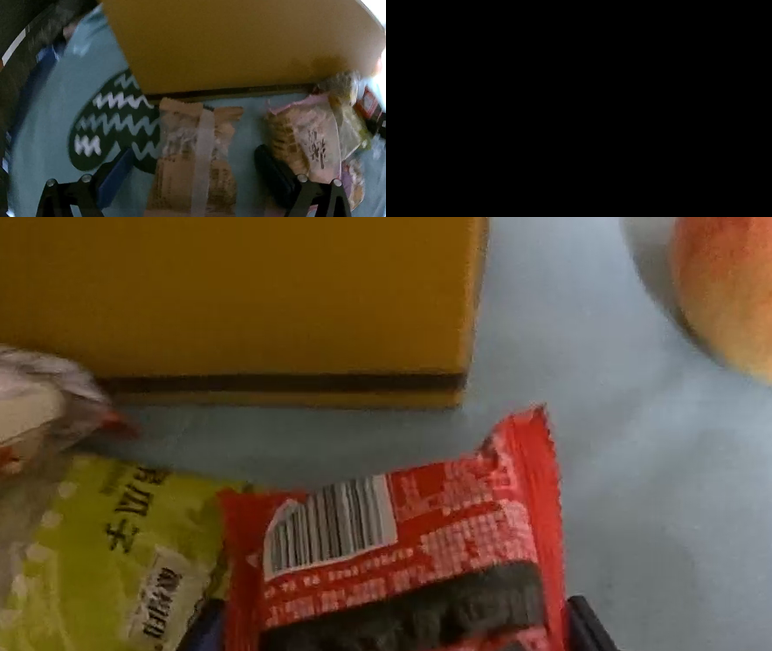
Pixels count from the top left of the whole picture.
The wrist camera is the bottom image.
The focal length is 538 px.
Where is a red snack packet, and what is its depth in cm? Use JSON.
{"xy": [395, 571], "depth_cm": 9.9}
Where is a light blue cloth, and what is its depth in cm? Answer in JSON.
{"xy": [710, 510], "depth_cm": 12.6}
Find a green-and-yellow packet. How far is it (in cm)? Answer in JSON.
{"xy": [81, 579], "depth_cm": 11.1}
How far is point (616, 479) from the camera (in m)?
0.132
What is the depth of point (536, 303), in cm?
15.5
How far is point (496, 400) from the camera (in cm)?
14.2
